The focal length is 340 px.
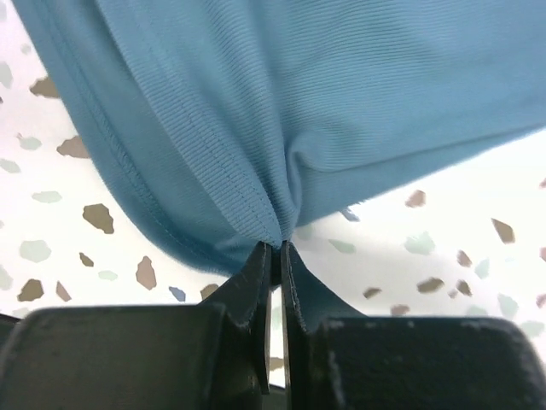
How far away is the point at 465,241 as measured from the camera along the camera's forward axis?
0.18 metres

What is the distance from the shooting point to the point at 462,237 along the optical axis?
17.7 centimetres

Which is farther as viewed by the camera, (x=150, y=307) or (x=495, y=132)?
(x=495, y=132)

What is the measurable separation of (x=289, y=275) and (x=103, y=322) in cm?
7.3

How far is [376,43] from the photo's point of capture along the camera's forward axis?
0.15 m

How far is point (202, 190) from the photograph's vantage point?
0.17 metres

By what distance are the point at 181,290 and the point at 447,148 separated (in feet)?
0.53

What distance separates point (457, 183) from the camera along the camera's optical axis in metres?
0.17

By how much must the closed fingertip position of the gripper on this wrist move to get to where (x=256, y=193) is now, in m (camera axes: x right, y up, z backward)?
(-0.009, 0.025, -0.002)

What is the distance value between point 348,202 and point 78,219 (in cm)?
14.8

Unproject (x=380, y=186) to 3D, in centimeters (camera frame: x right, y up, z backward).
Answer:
(5.0, 1.2, -16.9)

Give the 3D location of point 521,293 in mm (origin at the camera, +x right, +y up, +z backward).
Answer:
(135, -46, -185)

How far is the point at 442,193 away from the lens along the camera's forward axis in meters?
0.17

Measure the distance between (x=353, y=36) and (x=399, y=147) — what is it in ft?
0.18

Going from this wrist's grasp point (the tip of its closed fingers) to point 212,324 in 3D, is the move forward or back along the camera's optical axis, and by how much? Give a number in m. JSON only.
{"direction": "back", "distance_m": 0.115}

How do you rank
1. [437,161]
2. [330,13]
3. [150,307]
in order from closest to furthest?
[150,307], [330,13], [437,161]

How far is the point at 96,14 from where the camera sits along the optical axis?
0.15m

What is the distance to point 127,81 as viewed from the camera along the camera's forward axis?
156 mm

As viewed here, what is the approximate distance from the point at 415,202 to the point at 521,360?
0.15m

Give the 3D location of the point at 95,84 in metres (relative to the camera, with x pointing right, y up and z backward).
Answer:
(-0.089, 0.061, -0.160)

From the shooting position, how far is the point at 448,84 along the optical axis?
0.493 ft

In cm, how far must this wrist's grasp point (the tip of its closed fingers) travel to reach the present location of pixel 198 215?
4.9

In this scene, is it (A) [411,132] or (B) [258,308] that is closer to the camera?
(B) [258,308]

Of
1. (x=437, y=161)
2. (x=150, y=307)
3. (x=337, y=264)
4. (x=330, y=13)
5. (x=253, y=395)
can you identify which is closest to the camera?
(x=150, y=307)

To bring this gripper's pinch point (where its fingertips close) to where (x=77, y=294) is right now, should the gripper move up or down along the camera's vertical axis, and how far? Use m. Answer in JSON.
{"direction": "down", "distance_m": 0.032}

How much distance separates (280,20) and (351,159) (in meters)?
0.07

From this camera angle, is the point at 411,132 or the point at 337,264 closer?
the point at 411,132
